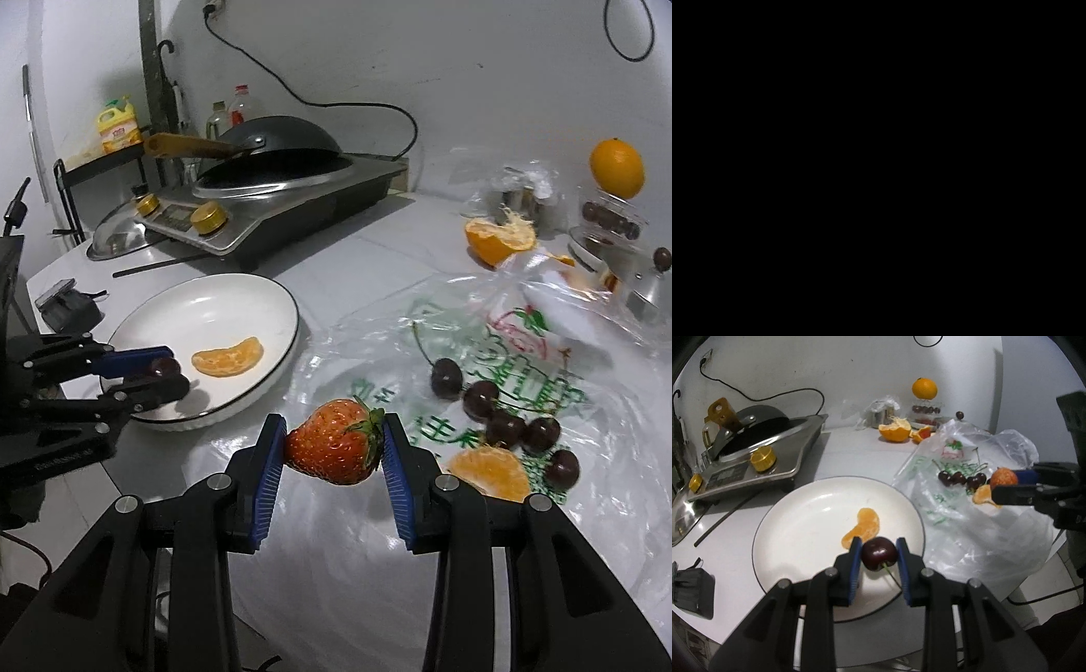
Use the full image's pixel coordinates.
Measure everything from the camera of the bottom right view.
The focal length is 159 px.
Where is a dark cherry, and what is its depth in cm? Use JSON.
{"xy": [879, 554], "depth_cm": 10.6}
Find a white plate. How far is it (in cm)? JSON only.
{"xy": [796, 514], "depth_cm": 18.8}
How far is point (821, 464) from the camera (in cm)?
33.4
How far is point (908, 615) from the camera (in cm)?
11.2
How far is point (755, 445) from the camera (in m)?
0.223
